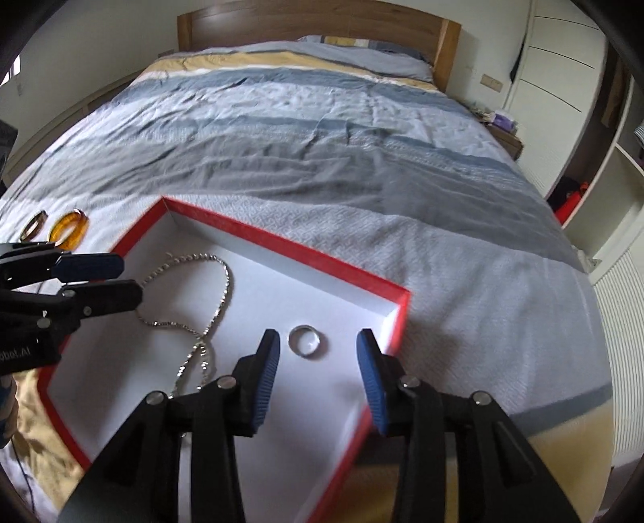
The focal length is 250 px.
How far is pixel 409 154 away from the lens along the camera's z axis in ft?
1.09

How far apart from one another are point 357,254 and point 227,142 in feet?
0.89

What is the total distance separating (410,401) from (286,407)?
8.9 cm

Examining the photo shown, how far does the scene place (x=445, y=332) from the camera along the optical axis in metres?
0.16

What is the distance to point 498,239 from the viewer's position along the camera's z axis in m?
0.23

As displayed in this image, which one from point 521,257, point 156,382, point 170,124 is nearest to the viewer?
point 156,382

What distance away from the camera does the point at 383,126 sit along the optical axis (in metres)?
0.40

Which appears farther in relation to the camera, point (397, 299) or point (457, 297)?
point (457, 297)

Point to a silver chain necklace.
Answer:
(227,273)

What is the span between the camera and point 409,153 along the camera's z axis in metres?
0.33

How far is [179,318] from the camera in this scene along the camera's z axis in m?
0.16

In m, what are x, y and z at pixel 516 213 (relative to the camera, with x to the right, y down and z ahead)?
(0.293, -0.086, 0.272)

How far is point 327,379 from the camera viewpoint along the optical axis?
0.464ft

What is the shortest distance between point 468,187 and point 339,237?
0.776 feet

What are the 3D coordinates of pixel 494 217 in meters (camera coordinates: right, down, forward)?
(0.229, -0.070, 0.257)

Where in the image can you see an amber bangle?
(68,227)

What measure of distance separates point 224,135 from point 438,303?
1.225 ft

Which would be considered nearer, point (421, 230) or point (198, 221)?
point (198, 221)

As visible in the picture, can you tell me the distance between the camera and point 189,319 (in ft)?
0.52

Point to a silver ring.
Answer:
(304, 345)

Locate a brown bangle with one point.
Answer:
(34, 225)
